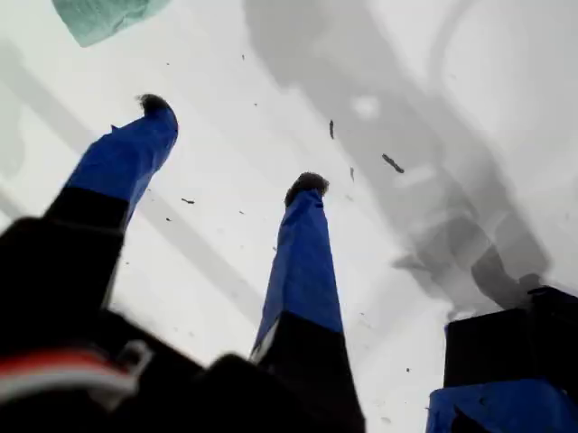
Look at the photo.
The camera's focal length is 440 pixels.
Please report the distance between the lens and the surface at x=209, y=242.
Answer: 13.5 in
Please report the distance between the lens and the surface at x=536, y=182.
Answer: 8.8 in
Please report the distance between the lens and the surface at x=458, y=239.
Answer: 10.1 in
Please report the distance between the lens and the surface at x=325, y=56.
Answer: 9.2 in
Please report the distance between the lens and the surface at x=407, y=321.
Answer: 12.0 in
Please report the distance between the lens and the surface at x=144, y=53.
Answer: 11.0 in
